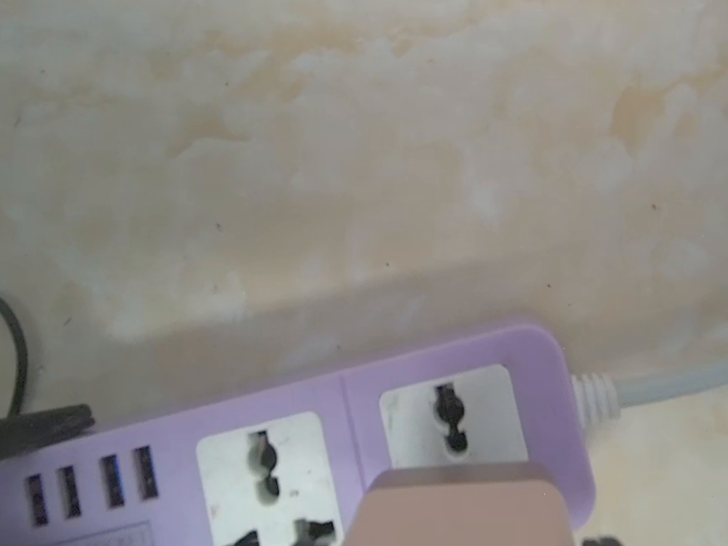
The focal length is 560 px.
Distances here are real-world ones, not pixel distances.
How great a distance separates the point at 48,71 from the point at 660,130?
0.20m

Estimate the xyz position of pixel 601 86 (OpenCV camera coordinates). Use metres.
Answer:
(0.072, -0.053, 0.156)

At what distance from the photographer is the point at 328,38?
175 millimetres

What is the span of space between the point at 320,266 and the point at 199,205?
0.142 ft

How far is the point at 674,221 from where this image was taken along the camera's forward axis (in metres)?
0.15

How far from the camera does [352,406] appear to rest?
0.471ft

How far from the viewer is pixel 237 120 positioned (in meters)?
0.18

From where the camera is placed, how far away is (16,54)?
0.20 meters

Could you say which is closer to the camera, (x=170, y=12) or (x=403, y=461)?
(x=403, y=461)

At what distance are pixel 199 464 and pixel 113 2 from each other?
0.14 metres

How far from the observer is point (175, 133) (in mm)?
188

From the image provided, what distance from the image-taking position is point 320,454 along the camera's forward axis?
146 mm

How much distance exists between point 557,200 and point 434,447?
7.5 centimetres

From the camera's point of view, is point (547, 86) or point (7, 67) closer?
point (547, 86)

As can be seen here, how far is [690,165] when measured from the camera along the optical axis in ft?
0.49

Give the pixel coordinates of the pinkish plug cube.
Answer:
[440,537]

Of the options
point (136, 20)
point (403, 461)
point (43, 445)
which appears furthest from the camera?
point (136, 20)

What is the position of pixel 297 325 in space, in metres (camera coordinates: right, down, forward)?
(-0.019, 0.014, 0.180)
